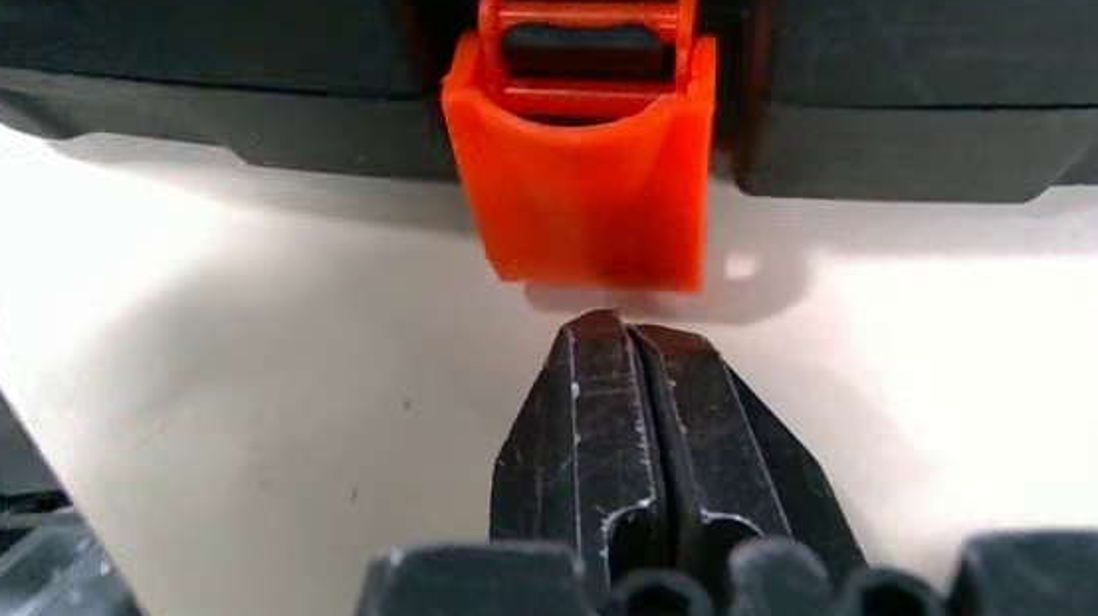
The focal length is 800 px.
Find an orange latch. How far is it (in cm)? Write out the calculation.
Position in the image: (583, 169)
Edge pixels: (449, 132), (710, 141)
Size in pixels = sqrt((710 - 449)^2 + (141 - 132)^2) = 261 px
Actual size: about 2.6 cm
Depth = focal length * actual size / size in pixels = 800 * 2.6 / 261 = 8.0 cm
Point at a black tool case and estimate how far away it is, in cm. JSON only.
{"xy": [948, 24], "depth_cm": 6.7}
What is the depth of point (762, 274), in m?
0.108
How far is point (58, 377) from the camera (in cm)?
12.0
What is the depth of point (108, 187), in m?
0.133
